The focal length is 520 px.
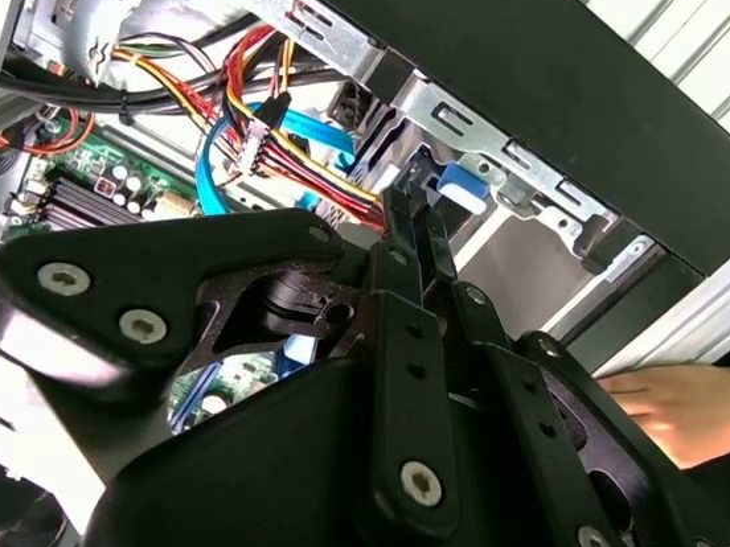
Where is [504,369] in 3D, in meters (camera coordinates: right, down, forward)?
(0.026, 0.018, 0.097)

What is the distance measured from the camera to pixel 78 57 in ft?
0.794

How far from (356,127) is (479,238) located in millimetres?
112

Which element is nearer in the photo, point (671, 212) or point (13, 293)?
point (13, 293)

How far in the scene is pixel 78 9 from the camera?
9.10 inches

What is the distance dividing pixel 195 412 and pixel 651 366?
385 millimetres

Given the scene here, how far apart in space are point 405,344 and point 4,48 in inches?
5.67

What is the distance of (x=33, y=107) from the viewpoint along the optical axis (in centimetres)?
26.9

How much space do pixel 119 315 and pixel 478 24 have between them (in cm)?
11.1

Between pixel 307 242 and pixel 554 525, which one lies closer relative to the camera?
pixel 554 525

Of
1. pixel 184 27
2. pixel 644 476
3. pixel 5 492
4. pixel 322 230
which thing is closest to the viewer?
pixel 644 476

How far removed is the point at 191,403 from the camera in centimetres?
42.2

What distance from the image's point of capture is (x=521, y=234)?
0.276 meters

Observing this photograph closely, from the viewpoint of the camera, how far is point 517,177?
0.176 meters

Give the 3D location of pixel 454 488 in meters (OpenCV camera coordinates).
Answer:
(0.011, 0.028, 0.067)

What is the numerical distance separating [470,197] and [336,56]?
62mm

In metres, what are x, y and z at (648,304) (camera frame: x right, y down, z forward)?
(0.099, 0.011, 0.181)

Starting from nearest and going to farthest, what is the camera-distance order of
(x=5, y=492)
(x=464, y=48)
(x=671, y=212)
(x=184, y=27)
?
(x=464, y=48) → (x=671, y=212) → (x=184, y=27) → (x=5, y=492)

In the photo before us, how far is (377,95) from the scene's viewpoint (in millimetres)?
146

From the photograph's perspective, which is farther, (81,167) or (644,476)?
(81,167)

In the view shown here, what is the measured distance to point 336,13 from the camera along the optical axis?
13.2cm

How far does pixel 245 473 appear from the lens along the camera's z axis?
0.065m

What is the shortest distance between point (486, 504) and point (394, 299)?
0.127 feet
